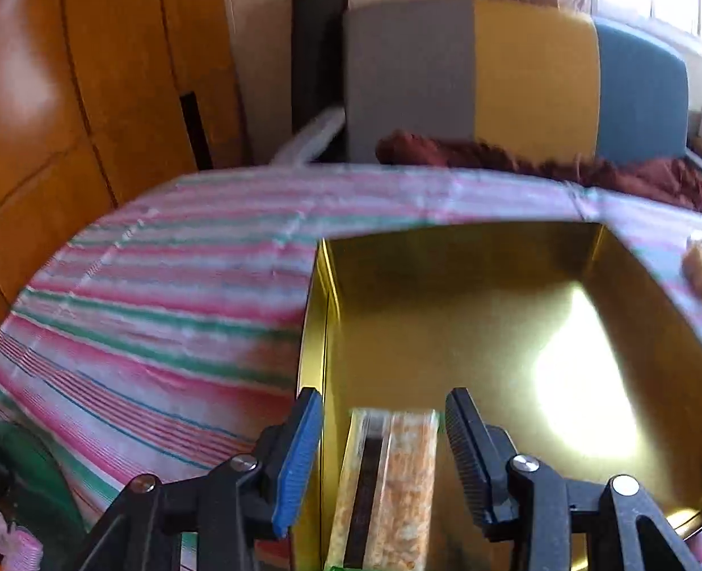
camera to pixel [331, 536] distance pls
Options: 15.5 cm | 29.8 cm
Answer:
15.5 cm
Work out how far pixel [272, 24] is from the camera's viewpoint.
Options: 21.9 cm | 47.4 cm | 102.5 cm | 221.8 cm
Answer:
102.5 cm
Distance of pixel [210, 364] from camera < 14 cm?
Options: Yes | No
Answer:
No
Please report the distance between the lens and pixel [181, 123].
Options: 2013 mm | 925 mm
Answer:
925 mm
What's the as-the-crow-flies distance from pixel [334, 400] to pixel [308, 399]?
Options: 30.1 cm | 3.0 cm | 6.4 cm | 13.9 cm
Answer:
13.9 cm
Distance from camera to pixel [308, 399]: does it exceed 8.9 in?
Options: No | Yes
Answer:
No
